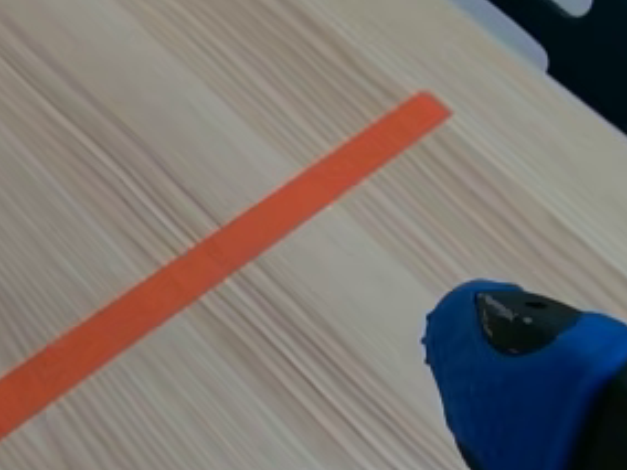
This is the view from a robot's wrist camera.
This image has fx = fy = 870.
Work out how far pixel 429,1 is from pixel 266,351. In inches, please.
around 9.4 in

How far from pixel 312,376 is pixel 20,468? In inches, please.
around 4.7 in

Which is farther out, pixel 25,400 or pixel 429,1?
pixel 429,1

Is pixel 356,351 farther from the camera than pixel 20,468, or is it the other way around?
pixel 356,351

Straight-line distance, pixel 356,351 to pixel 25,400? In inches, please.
around 5.3 in

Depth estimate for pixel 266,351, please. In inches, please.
around 13.7 in

